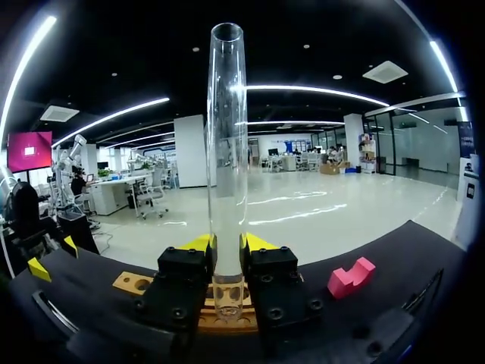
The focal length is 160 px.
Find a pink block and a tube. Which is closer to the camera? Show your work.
Pink block: at (344, 282), depth ≈ 15.5 cm
Tube: at (226, 139), depth ≈ 8.1 cm
Compare the depths: 8.1 < 15.5
Closer to the camera: tube
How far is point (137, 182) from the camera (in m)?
3.035
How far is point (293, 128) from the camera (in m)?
5.448
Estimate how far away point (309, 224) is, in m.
2.026
